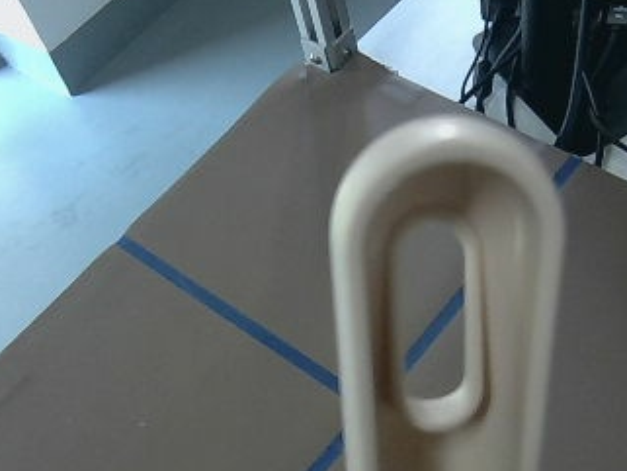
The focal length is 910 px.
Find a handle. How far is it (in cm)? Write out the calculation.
Position in the image: (442, 466)
Endpoints: (346, 448), (537, 452)
Span in pixels = sqrt((537 - 346)^2 + (452 - 448)^2) = 191 px
Actual span ≈ 3.1 cm
Depth = focal length * actual span / span in pixels = 910 * 3.1 / 191 = 14.8 cm
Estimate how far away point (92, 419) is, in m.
0.590
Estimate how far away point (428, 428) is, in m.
0.153
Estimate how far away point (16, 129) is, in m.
2.108
